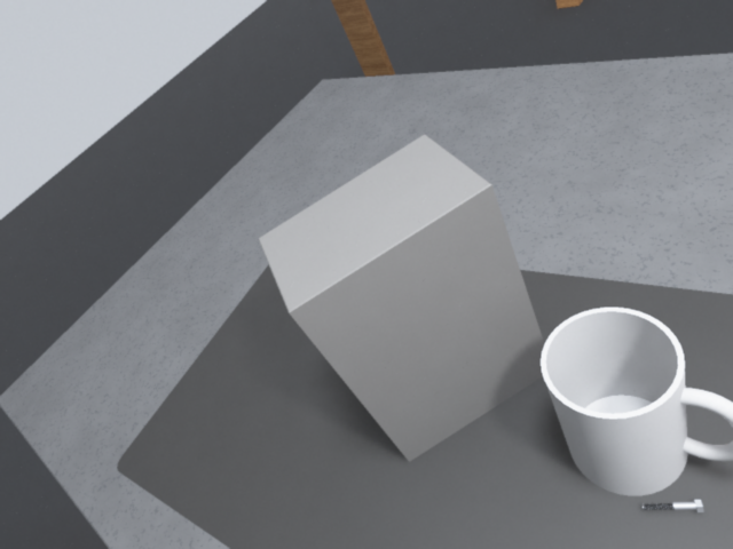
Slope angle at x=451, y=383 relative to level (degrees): 90 deg
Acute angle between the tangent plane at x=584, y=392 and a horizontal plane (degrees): 90 deg
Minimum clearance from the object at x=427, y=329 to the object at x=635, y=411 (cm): 4.3 centimetres
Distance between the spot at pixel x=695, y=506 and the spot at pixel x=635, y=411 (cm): 11.1 centimetres
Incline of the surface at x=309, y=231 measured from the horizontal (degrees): 0 deg
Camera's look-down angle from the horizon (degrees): 40 deg
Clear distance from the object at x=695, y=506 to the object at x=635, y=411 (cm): 0.7 centimetres
